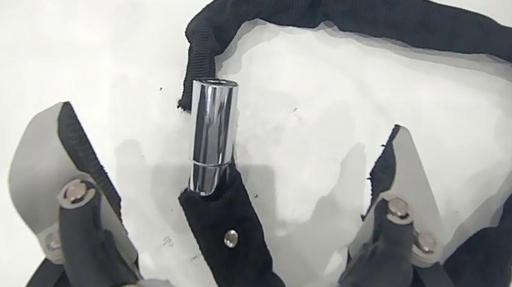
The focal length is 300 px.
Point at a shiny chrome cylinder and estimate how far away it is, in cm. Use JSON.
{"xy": [213, 112], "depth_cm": 11.7}
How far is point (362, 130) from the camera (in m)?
0.15
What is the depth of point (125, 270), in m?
0.07
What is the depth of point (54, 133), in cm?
9.2
